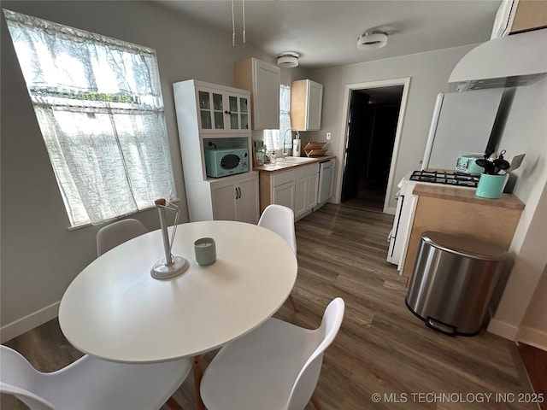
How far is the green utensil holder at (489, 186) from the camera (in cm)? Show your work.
Edges: (477, 184), (505, 184)
Physical size: about 20.8 cm
Size in pixels = 505 - 477 = 28 px
Focal length: about 220 px
Depth = focal length * physical size / size in pixels = 220 * 20.8 / 28 = 163.4 cm
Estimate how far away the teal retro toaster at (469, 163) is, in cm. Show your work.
Edges: (455, 169), (483, 169)
Physical size: about 28.9 cm
Size in pixels = 483 - 455 = 28 px
Depth = focal length * physical size / size in pixels = 220 * 28.9 / 28 = 227.1 cm
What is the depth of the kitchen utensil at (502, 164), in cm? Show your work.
Edges: (499, 155), (499, 172)
Physical size: about 12.2 cm
Size in pixels = 172 - 155 = 17 px
Depth = focal length * physical size / size in pixels = 220 * 12.2 / 17 = 157.9 cm
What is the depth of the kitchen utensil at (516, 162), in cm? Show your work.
Edges: (520, 154), (511, 172)
Physical size: about 14.4 cm
Size in pixels = sqrt((520 - 511)^2 + (172 - 154)^2) = 20 px
Depth = focal length * physical size / size in pixels = 220 * 14.4 / 20 = 158.4 cm
